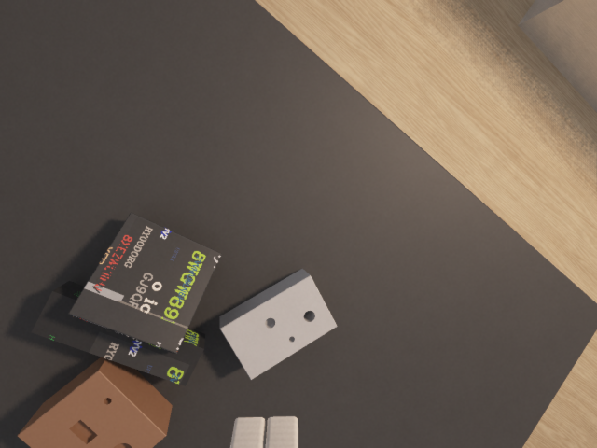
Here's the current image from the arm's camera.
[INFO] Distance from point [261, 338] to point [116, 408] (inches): 4.6
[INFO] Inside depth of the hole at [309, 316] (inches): 0.7
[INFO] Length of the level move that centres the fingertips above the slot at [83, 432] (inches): 5.9
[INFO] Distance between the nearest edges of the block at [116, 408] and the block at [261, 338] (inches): 2.9
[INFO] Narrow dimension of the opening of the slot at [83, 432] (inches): 0.4
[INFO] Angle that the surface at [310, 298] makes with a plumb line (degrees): 90
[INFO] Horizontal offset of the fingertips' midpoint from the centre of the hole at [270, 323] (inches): 1.7
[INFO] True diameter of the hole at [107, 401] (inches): 0.2
